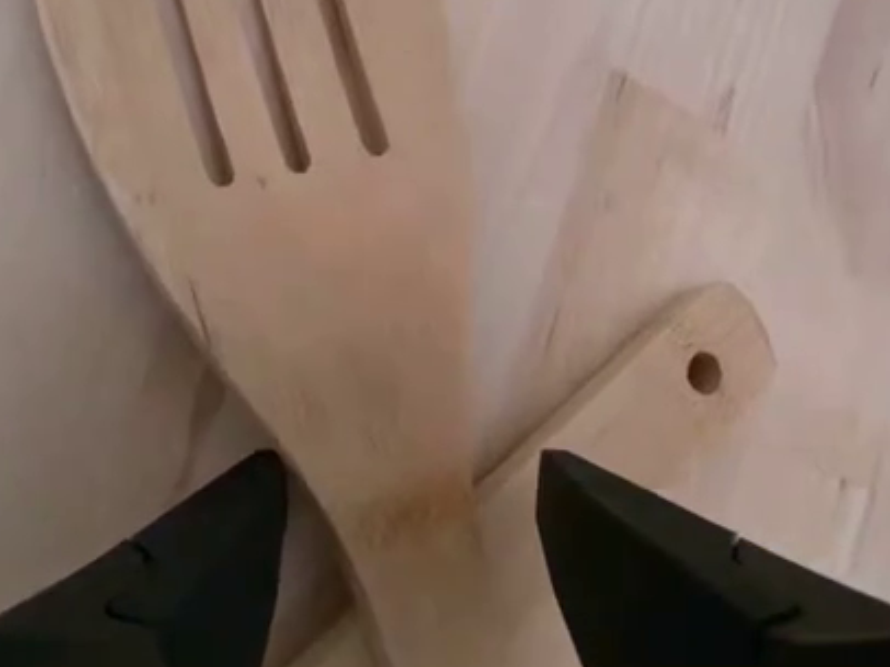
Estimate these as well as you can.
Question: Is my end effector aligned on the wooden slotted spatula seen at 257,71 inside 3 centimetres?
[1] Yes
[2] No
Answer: 2

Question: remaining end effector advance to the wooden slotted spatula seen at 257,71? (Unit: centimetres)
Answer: 1.3 centimetres

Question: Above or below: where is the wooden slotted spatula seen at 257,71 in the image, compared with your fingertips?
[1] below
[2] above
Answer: 2

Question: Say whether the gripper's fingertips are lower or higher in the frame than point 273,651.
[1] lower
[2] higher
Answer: 2

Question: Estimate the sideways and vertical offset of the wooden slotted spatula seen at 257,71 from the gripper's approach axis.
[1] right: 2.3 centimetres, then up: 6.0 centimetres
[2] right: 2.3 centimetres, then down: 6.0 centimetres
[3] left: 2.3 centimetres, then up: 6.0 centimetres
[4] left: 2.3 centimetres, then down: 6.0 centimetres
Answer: 3

